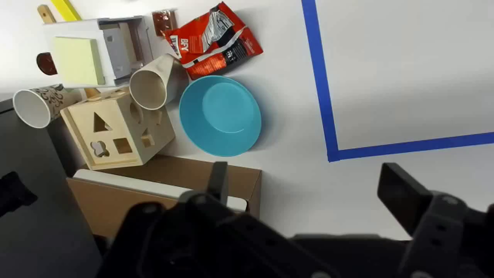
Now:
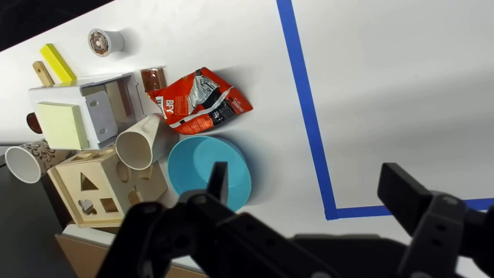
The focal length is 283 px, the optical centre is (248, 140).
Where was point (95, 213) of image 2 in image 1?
[107, 155]
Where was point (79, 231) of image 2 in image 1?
[90, 175]
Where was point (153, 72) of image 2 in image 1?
[165, 14]
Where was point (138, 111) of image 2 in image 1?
[148, 56]
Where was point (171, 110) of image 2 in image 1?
[186, 48]
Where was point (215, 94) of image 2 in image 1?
[230, 32]
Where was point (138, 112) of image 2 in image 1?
[148, 57]
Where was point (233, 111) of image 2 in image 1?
[245, 51]
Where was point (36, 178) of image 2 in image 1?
[44, 123]
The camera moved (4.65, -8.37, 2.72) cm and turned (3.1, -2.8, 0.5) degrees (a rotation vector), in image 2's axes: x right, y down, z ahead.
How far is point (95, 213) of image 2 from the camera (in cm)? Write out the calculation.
Same point in image 1: (107, 155)
Lens distortion: small
With the camera's turn undone = (107, 155) rotated by (-3.1, 2.8, -0.5) degrees = (123, 171)
Shift in y = 171 − 213 = -42 px
Pixels from centre = 171 − 140 = 31 px
Depth = (focal length × move down − pixels from centre × move ahead) / shift = (283 × (-8.37) − 31 × 2.72) / (-42) = (-2368.71 − 84.32) / (-42) = -2453.03 / (-42) = 58.4 cm
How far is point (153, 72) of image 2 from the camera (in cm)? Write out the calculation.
Same point in image 1: (165, 14)
Lens distortion: small
With the camera's turn undone = (165, 14) rotated by (-3.1, 2.8, -0.5) degrees = (180, 34)
Shift in y = 34 − 72 = -38 px
Pixels from centre = 34 − 140 = -106 px
Depth = (focal length × move down − pixels from centre × move ahead) / shift = (283 × (-8.37) − (-106) × 2.72) / (-38) = (-2368.71 − (-288.32)) / (-38) = -2080.39 / (-38) = 54.7 cm
